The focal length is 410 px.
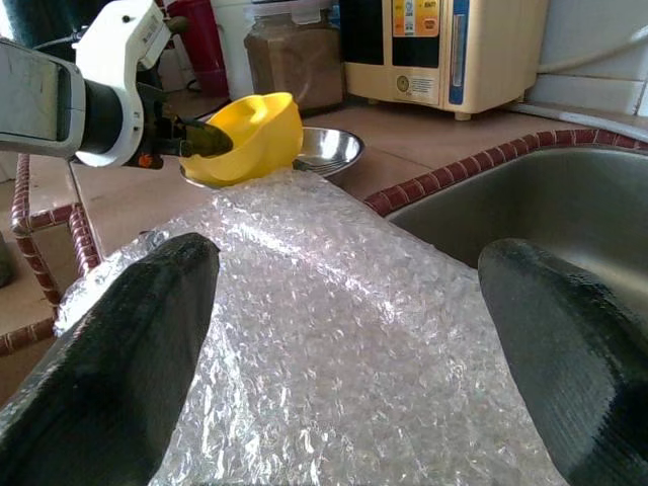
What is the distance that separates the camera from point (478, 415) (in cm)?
13.5

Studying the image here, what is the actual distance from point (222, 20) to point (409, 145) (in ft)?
1.283

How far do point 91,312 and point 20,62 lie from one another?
216 millimetres

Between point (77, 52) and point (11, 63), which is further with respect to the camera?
point (77, 52)

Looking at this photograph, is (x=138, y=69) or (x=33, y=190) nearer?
(x=138, y=69)

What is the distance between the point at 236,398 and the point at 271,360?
0.020 m

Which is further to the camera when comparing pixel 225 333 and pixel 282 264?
pixel 282 264

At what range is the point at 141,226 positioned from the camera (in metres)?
0.337

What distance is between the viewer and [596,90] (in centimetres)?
47.9

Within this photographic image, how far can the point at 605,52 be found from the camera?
454 mm

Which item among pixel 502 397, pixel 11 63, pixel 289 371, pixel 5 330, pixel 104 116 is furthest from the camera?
pixel 5 330

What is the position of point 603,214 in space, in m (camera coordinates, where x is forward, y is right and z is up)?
(0.427, 0.300, 0.025)

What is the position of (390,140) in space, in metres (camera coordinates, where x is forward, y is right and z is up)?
(0.461, 0.078, 0.111)

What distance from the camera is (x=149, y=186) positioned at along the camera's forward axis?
1.356 feet

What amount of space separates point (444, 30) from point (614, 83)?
212 millimetres

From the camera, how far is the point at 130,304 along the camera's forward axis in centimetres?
6.6

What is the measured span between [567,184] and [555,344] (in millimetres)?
436

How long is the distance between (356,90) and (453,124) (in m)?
0.157

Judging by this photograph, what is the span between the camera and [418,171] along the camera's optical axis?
0.383m

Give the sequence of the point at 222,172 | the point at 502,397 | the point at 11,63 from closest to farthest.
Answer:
the point at 502,397, the point at 11,63, the point at 222,172

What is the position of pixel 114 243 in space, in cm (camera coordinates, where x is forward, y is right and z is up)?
(31.7, -16.2, -0.5)

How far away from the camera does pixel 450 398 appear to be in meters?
0.142

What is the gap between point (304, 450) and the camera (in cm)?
13.4
